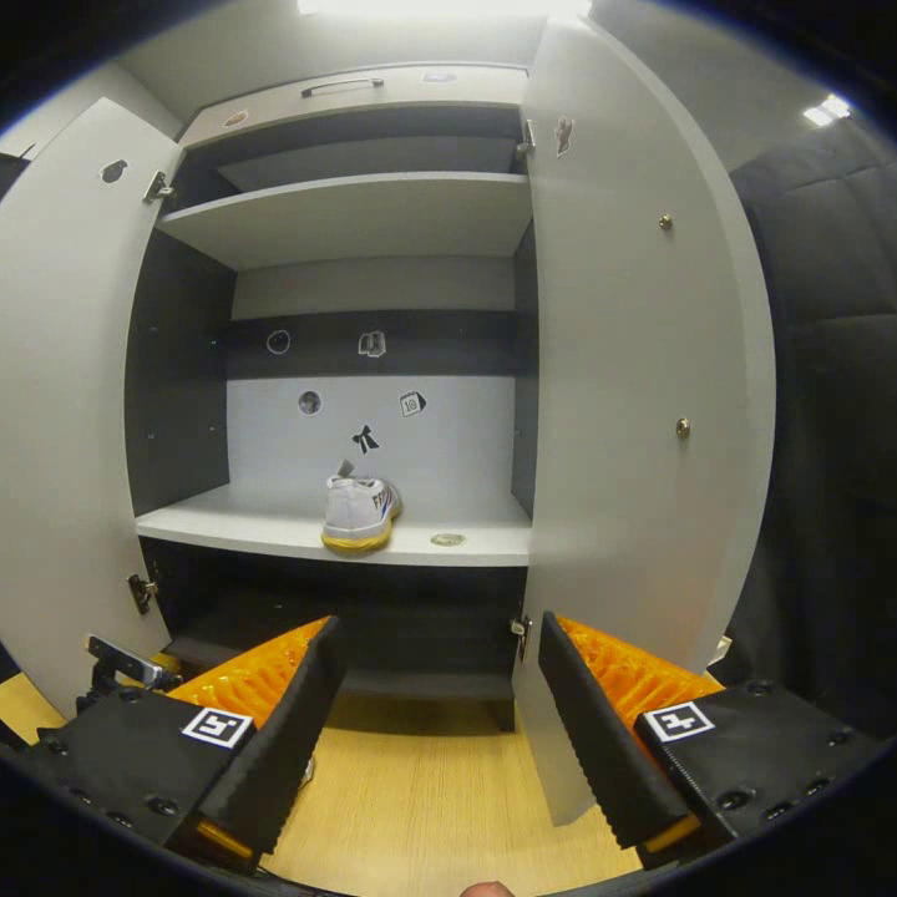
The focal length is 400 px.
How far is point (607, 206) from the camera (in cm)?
15.9
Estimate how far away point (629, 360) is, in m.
0.168
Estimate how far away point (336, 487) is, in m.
0.347
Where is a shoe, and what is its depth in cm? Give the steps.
Location: (363, 500)
Endpoints: (327, 500), (392, 526)
Span in the image = sqrt((392 - 327)**2 + (526 - 500)**2) = 70 px
Actual span ~ 6.6 cm
Distance = focal length * actual span / span in the image = 400 * 6.6 / 70 = 37.7 cm
